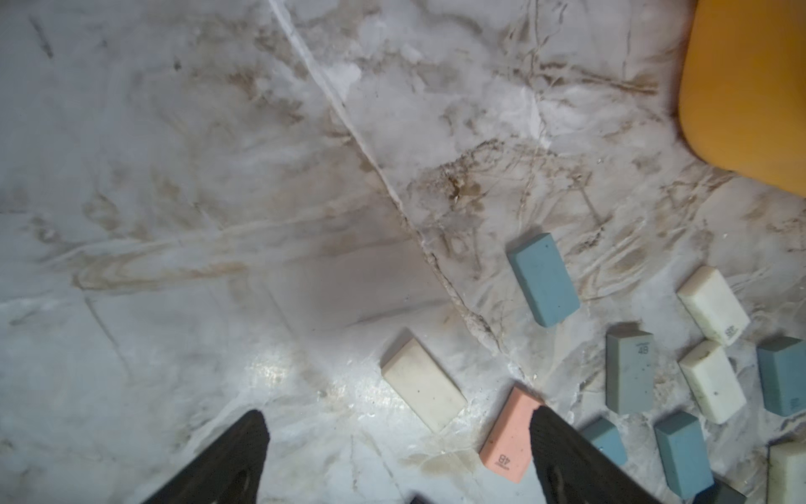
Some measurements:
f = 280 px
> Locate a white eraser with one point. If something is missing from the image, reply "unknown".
(423,379)
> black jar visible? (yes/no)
no
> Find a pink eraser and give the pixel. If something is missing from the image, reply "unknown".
(506,437)
